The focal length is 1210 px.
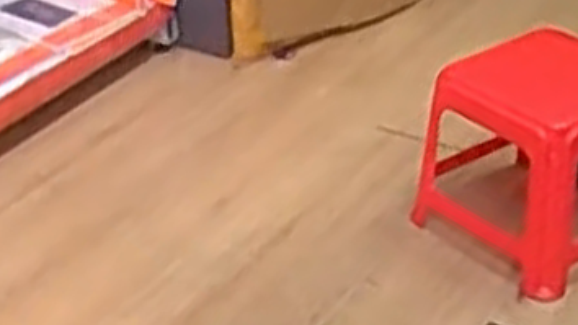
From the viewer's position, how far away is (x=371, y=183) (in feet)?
6.083

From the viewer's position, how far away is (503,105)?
160.5cm

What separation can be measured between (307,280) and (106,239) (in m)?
0.361

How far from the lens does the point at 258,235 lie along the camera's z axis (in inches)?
71.22

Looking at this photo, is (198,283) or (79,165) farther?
(79,165)

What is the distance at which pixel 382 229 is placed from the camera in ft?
5.733

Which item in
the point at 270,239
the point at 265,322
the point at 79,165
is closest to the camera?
the point at 265,322

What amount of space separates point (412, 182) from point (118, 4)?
0.721 m

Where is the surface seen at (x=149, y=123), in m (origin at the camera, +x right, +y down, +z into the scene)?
(-0.243, -0.068, 2.119)

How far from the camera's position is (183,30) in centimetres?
223.9

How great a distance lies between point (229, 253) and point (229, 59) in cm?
54.9

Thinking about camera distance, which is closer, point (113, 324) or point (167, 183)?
point (113, 324)

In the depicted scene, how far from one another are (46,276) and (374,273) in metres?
0.480

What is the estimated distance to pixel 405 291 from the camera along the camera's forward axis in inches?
63.50

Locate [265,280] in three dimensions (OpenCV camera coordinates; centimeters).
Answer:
(-3.3, 16.5, 169.9)

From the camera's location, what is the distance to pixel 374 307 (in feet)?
5.217

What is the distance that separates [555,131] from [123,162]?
809mm

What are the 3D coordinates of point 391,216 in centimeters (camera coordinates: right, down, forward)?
(14.7, 7.8, 174.7)

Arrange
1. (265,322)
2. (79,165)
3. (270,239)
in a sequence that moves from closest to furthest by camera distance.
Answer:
(265,322) < (270,239) < (79,165)

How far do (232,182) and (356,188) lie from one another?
0.219m

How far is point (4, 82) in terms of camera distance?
2053 mm

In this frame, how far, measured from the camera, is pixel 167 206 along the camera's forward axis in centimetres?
191.9

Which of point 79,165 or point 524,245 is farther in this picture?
point 79,165
